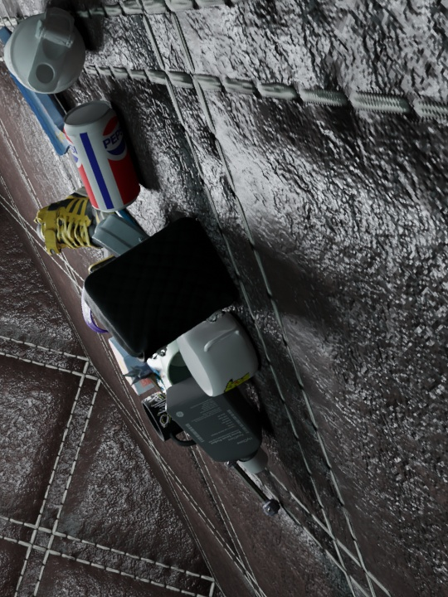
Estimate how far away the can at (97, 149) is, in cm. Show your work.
Edges: (83, 103), (122, 209)
Actual span across the view ~ 14.7 cm
Span in pixels = sqrt((122 - 83)**2 + (209 - 103)**2) = 113 px
Focal length ~ 760 px
Distance from the camera = focal length * actual span / span in pixels = 760 * 14.7 / 113 = 98.9 cm
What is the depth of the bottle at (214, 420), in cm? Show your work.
Edges: (183, 381), (254, 457)
Actual span across the view ~ 14.2 cm
Span in pixels = sqrt((254 - 183)**2 + (457 - 381)**2) = 104 px
Distance from the camera = focal length * actual span / span in pixels = 760 * 14.2 / 104 = 103.8 cm
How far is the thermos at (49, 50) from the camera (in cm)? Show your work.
Edges: (48, 8), (48, 94)
Actual span across the view ~ 11.2 cm
Span in pixels = 94 - 8 = 86 px
Distance from the camera = focal length * actual span / span in pixels = 760 * 11.2 / 86 = 99.0 cm
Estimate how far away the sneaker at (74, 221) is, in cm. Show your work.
Edges: (35, 215), (105, 215)
Actual span across the view ~ 12.0 cm
Span in pixels = 105 - 35 = 70 px
Distance from the camera = focal length * actual span / span in pixels = 760 * 12.0 / 70 = 130.3 cm
